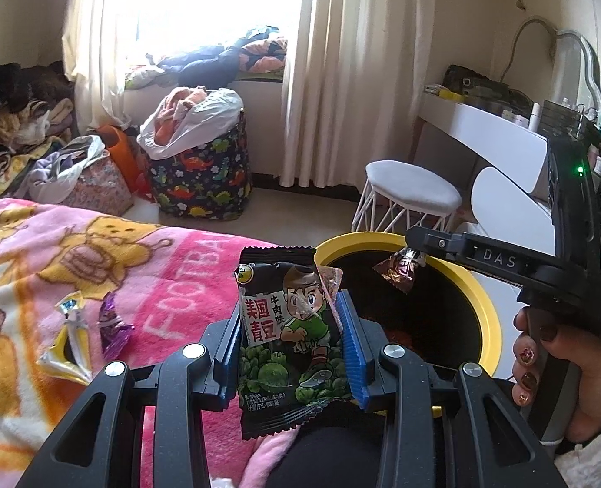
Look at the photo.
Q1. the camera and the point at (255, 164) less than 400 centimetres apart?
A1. yes

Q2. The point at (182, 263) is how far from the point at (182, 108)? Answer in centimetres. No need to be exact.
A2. about 90 centimetres

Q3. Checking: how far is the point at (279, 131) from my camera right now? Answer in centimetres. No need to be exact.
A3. about 132 centimetres

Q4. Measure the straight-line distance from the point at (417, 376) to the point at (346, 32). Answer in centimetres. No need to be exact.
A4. about 133 centimetres

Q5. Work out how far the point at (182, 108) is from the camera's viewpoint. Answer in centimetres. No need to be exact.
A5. about 93 centimetres

